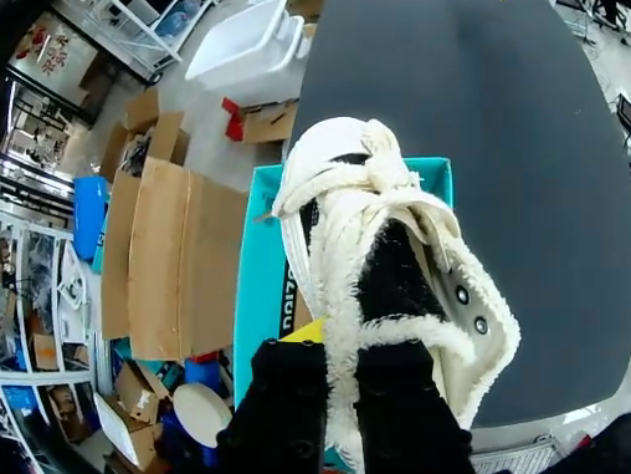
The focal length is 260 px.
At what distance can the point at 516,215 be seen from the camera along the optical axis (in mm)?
310

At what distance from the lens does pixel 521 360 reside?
0.898 feet

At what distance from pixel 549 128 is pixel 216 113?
189.3 cm

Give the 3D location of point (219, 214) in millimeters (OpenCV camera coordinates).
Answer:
(-275, -60, 712)

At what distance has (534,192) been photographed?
300 millimetres

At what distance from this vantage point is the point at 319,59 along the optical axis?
0.487m

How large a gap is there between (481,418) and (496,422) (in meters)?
0.032

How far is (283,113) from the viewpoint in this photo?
99.9cm

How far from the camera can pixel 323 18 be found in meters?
0.513

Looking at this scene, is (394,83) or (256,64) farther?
(256,64)

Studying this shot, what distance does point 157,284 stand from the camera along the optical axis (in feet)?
1.688

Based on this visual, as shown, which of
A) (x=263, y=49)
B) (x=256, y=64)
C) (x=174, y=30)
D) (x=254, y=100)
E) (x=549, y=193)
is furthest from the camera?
(x=174, y=30)

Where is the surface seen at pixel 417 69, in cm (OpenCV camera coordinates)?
(18.9, -32.1, 40.0)

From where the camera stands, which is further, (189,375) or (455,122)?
(189,375)

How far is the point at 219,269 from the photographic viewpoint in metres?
0.713

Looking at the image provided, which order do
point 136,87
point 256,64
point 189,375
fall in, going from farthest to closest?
point 136,87 → point 189,375 → point 256,64

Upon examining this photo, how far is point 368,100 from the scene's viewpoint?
0.428 metres

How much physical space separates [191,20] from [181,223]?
324.6cm

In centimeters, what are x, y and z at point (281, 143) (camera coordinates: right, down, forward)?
(-19.5, -50.8, 137.5)

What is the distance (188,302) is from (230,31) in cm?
100.8

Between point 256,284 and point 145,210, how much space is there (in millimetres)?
384

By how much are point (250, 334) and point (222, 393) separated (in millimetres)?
1178

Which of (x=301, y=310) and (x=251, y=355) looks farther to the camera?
(x=301, y=310)
